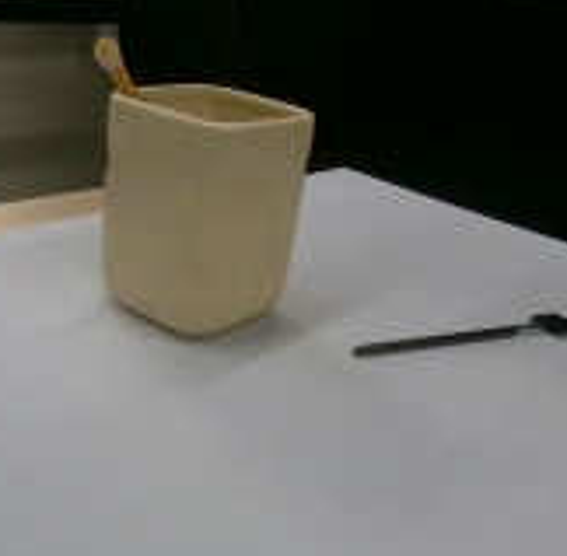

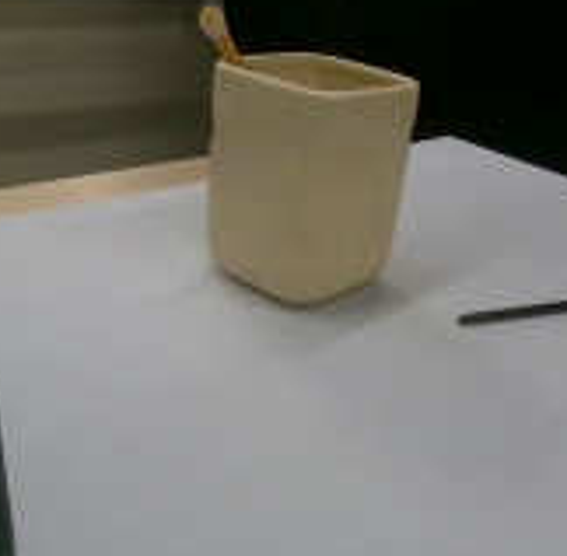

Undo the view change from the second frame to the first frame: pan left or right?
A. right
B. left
B.
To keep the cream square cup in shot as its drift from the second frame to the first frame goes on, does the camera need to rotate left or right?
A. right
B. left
B.
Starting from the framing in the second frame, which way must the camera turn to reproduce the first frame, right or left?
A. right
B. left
A.
